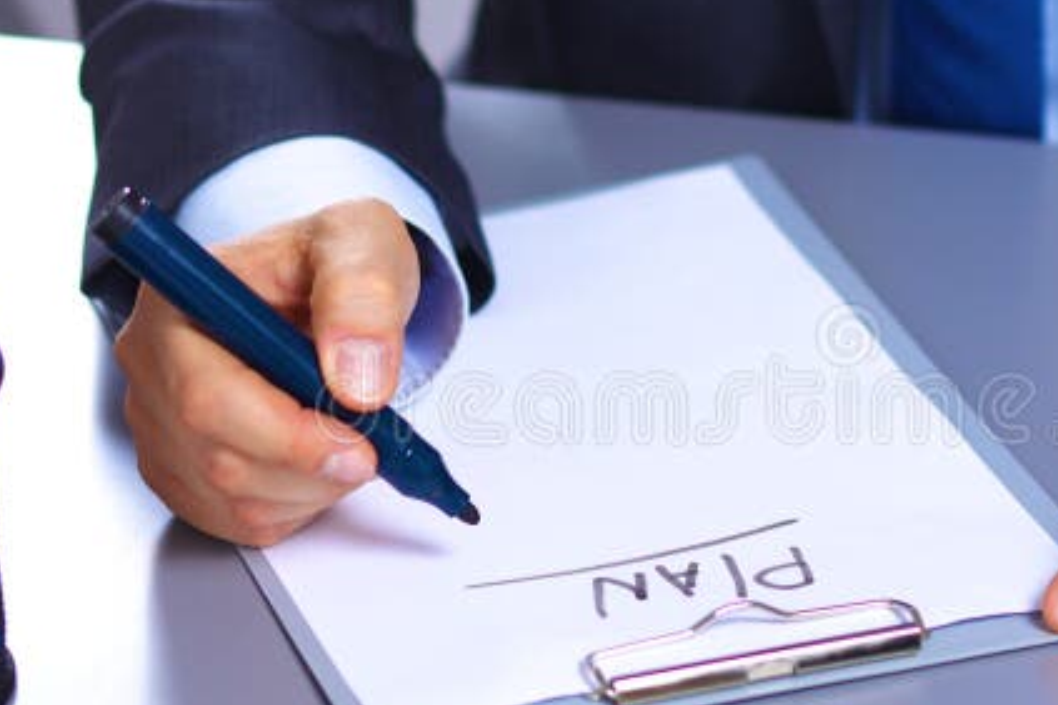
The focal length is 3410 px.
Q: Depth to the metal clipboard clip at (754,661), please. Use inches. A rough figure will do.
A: 42 inches.
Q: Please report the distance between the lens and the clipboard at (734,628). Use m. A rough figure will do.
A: 1.10 metres.
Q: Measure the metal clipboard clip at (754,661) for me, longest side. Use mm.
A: 109 millimetres.
